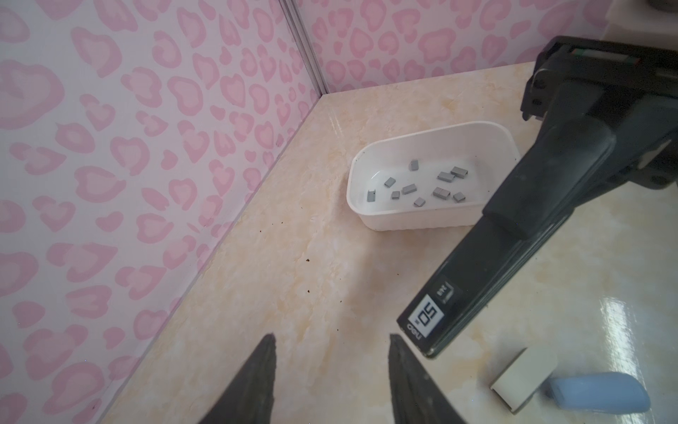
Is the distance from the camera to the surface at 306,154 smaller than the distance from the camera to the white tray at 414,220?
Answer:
no
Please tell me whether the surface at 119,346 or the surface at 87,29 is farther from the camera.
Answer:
surface at 119,346
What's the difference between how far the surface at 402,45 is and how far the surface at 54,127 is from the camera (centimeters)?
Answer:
29.8
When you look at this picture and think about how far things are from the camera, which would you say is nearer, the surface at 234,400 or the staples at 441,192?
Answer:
surface at 234,400
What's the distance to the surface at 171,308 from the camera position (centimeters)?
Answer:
51.8
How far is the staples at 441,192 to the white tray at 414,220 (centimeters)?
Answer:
8.6
